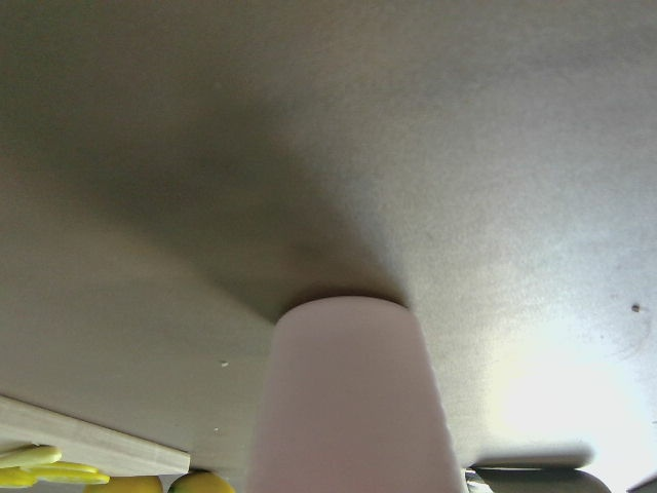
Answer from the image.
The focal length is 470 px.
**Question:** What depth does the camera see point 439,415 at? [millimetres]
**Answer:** 134

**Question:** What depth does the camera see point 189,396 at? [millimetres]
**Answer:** 277

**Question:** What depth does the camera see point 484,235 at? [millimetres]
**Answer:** 137

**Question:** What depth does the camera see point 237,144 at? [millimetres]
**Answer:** 107

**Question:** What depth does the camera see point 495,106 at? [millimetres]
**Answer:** 98

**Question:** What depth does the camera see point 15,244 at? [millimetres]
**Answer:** 143

